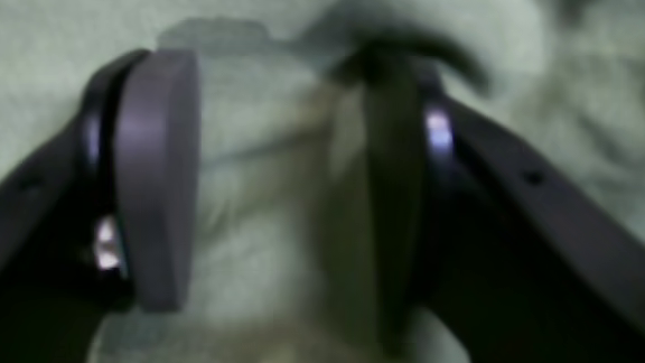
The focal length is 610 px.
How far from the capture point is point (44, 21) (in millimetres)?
106

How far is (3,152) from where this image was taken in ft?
0.368

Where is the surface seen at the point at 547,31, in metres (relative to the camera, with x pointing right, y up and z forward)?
(0.039, 0.026, 0.108)

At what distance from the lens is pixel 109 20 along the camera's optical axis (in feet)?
0.349

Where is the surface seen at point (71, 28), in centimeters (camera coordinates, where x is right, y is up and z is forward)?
(-4.6, 2.8, 10.6)

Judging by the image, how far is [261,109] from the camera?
0.360 ft

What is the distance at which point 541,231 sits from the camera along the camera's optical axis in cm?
7.2

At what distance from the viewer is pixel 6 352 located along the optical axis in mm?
69

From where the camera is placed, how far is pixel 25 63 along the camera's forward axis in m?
0.108

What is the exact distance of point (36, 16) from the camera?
0.105m

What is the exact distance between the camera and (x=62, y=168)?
83mm

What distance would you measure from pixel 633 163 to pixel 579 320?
0.051m

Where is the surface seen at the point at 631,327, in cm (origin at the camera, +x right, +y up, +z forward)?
(2.8, -1.3, 6.1)
